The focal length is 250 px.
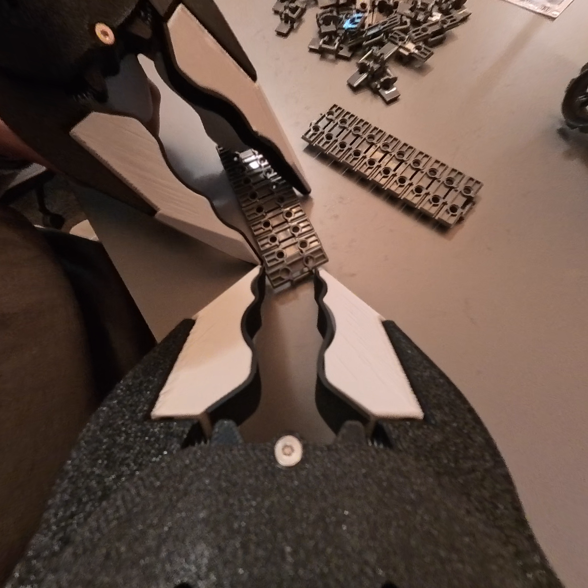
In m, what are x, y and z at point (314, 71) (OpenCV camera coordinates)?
(0.017, -0.182, 0.202)

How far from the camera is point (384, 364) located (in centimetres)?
7.7

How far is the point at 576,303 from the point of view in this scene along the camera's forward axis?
140mm

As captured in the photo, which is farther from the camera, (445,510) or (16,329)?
(16,329)

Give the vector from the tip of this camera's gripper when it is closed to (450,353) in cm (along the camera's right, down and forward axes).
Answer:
(8.9, 4.8, -1.3)

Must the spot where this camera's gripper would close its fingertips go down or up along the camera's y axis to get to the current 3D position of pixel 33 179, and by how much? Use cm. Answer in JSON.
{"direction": "up", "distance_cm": 12.3}

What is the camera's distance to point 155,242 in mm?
177

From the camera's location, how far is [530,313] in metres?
0.141

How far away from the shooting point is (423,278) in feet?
0.499

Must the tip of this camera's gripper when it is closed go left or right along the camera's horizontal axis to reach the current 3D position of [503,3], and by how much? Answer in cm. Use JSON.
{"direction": "right", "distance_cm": 16.9}

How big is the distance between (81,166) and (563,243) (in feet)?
0.837

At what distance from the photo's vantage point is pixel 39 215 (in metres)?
1.074

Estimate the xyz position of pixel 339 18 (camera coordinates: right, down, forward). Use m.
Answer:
(0.037, -0.225, 0.201)

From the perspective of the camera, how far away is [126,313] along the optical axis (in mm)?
194

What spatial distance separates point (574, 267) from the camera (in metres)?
0.145

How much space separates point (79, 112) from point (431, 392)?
0.162m

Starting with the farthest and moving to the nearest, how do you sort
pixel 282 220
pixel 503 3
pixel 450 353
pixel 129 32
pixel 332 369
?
pixel 503 3, pixel 282 220, pixel 450 353, pixel 129 32, pixel 332 369

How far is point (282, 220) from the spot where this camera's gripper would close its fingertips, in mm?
38

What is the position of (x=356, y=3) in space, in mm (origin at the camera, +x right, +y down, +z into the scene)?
(51, -235, 200)

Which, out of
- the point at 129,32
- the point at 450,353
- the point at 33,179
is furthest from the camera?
the point at 33,179

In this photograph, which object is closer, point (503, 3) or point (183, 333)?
point (183, 333)

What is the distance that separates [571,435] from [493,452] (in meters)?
0.123

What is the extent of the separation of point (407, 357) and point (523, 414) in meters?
0.107

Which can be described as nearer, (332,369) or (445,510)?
(445,510)

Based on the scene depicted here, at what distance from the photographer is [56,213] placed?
106.3cm

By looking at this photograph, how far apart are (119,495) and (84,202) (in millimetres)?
223

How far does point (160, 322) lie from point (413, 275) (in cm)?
16.5
